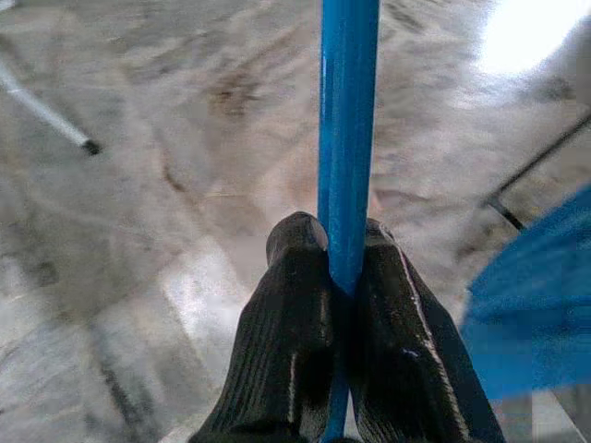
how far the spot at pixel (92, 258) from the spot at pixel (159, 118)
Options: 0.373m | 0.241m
0.373m
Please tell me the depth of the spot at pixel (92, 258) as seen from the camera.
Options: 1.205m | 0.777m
0.777m
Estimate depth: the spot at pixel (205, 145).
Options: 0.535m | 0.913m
0.913m
